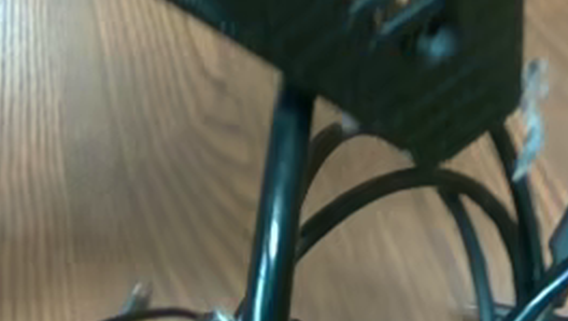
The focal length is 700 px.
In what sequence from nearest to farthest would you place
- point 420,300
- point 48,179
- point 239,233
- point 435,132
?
point 435,132
point 420,300
point 239,233
point 48,179

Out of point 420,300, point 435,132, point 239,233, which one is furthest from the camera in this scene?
point 239,233

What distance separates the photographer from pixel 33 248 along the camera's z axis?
447 mm

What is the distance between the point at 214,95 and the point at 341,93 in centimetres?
40.2

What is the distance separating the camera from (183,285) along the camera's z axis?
16.39 inches

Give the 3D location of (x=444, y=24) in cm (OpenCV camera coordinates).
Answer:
(1.8, -1.5, 7.6)

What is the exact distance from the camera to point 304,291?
0.40 m

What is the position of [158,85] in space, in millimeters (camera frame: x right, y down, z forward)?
(-89, -53, 487)

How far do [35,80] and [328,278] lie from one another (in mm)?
268

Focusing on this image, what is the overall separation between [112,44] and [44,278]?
178mm

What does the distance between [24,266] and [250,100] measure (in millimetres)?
178

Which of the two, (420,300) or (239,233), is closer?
(420,300)

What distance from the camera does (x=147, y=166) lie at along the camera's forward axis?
45.8 centimetres

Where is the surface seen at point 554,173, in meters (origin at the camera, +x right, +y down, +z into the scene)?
(0.154, 0.007, 0.403)

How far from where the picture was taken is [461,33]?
0.08 m

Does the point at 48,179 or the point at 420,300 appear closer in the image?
the point at 420,300

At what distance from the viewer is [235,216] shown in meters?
0.43

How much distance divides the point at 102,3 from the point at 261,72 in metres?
0.15

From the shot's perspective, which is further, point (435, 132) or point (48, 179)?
point (48, 179)

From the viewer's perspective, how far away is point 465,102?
84 millimetres

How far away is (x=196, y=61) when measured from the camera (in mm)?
490

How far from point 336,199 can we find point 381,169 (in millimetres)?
38

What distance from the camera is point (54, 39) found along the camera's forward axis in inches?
20.77
